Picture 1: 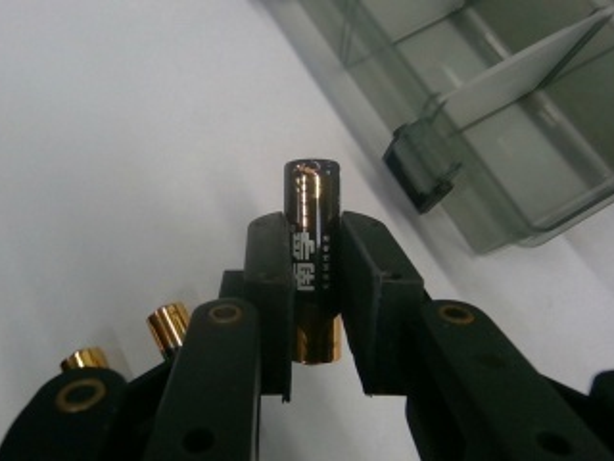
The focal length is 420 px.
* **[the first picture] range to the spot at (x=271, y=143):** 0.17 m.
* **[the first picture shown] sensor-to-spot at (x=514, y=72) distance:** 0.14 m.
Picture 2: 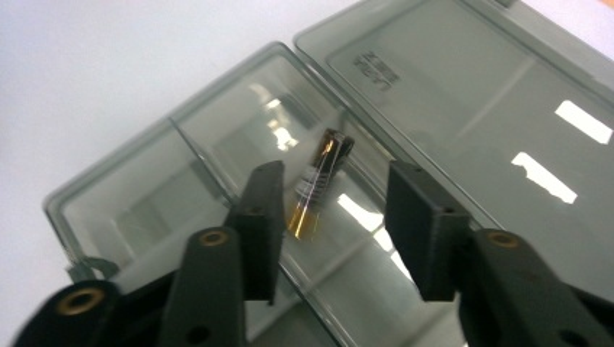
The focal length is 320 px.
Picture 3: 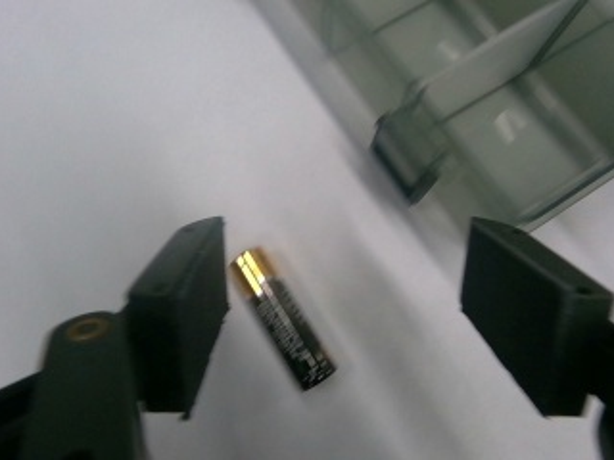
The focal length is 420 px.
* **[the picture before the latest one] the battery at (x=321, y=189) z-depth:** 0.16 m.
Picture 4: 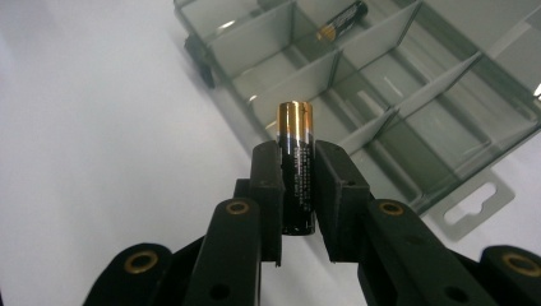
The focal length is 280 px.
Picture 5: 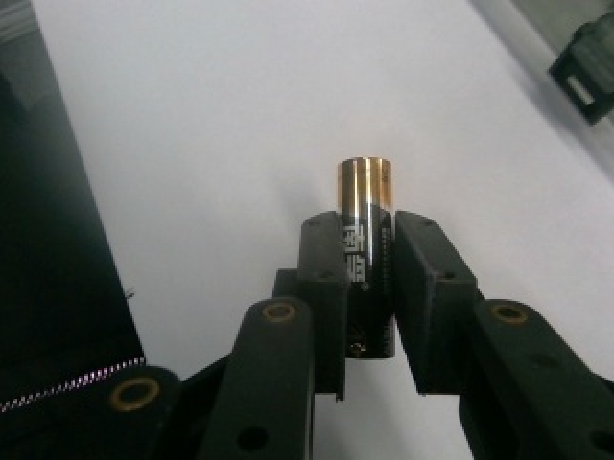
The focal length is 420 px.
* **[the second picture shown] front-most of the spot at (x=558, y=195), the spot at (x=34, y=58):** The spot at (x=558, y=195).
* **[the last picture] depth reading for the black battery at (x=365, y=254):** 0.10 m.
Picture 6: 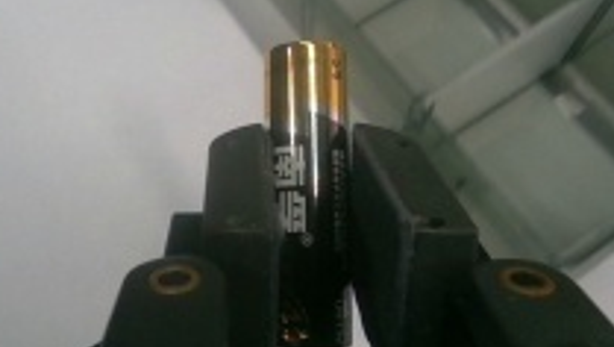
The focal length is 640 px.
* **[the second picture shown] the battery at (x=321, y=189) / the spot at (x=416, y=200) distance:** 0.08 m.
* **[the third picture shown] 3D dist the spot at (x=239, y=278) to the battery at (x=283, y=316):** 0.02 m.
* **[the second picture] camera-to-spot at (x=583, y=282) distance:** 0.15 m.
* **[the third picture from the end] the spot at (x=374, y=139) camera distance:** 0.18 m.
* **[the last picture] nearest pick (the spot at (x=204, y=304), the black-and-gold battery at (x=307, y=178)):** The spot at (x=204, y=304).
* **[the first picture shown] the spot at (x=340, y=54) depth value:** 0.18 m.
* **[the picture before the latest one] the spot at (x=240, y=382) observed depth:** 0.06 m.
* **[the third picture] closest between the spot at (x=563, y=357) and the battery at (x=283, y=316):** The spot at (x=563, y=357).
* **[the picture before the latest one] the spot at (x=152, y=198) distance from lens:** 0.16 m.
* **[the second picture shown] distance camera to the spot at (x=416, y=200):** 0.08 m.
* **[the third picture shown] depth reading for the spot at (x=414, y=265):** 0.15 m.
